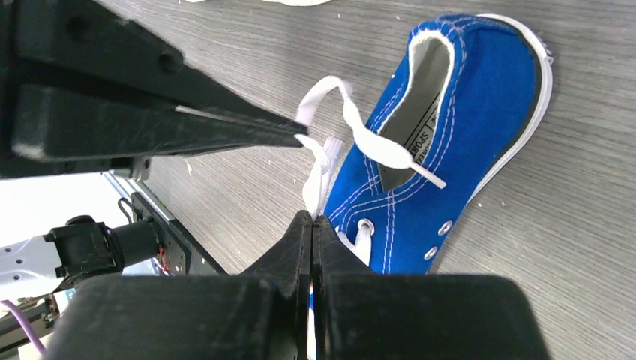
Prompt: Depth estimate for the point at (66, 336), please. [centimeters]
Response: 3

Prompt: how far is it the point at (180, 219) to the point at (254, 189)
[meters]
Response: 0.21

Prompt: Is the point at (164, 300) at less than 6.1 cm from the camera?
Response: Yes.

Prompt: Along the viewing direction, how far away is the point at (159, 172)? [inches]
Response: 19

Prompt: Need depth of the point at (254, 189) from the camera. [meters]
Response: 0.32

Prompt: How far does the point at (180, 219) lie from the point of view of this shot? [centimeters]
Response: 47

